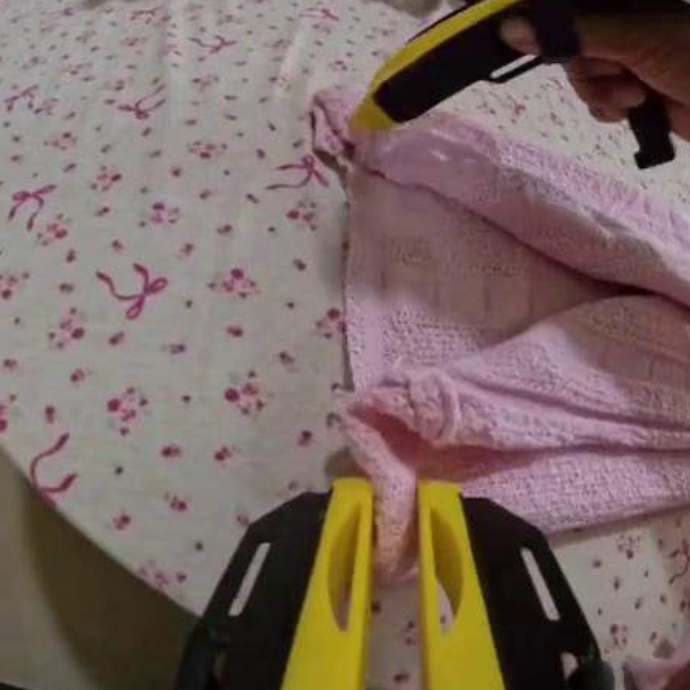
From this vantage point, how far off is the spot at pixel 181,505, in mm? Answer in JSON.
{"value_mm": 182}
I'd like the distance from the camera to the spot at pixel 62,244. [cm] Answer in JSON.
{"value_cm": 22.7}
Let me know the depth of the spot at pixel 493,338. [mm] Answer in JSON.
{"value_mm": 253}
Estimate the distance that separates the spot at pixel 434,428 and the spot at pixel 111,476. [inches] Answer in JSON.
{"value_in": 6.0}
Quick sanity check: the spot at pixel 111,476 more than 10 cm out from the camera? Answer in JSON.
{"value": true}
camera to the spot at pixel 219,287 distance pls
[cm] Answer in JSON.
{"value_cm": 23.3}
